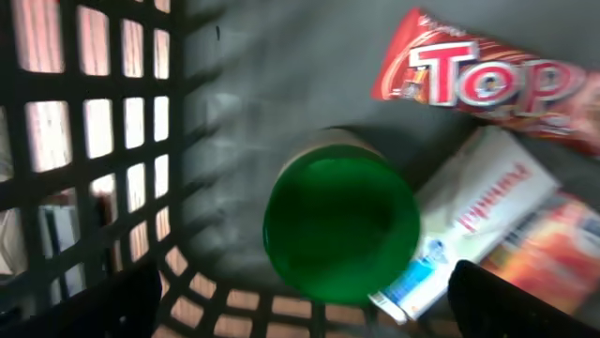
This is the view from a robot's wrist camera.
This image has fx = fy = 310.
- Along the viewing direction, how far away is point (x=511, y=157)?
- Around 18.9 centimeters
- Give the depth of point (x=250, y=65) relative to the camera.
- Around 19.4 centimeters
- Point (x=71, y=77) closer than point (x=361, y=322)?
- Yes
